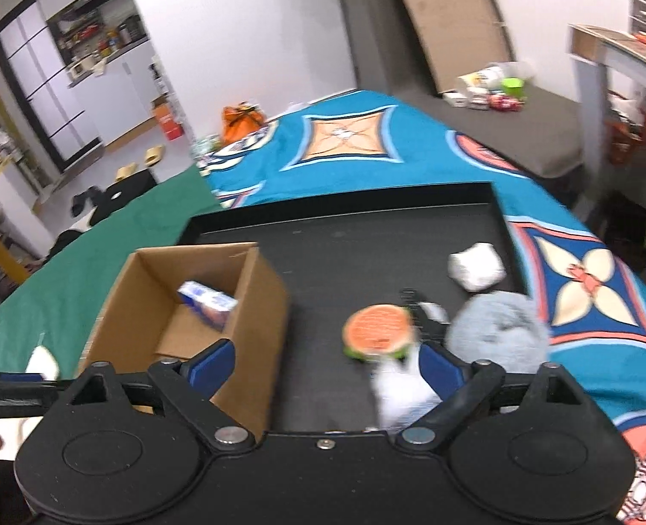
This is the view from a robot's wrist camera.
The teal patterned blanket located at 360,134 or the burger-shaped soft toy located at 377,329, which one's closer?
The burger-shaped soft toy

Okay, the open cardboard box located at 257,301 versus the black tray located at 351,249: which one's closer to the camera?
The open cardboard box

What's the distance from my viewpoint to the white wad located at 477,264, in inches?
10.9 inches

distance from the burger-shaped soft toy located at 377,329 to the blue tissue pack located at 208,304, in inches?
6.1 inches

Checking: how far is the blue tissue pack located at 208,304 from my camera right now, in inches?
11.2 inches

